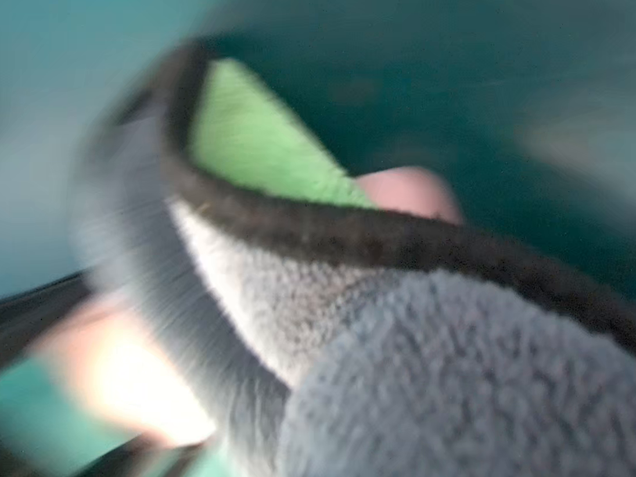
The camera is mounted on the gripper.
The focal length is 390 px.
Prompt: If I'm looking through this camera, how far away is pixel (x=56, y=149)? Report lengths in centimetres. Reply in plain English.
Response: In this image, the depth of pixel (x=56, y=149) is roughly 17.4 cm.

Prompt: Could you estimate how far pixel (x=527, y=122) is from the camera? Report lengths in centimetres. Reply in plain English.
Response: Looking through the camera, pixel (x=527, y=122) is about 10.1 cm away.

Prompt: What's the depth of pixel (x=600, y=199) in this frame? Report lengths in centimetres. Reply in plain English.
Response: The distance from the camera to pixel (x=600, y=199) is 10.2 cm.

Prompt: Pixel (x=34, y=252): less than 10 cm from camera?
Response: No.

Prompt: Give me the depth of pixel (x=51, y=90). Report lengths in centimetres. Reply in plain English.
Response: The depth of pixel (x=51, y=90) is 16.1 cm.

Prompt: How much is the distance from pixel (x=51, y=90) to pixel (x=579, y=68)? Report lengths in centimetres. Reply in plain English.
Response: Measured in 3D, the distance from pixel (x=51, y=90) to pixel (x=579, y=68) is 17.8 cm.

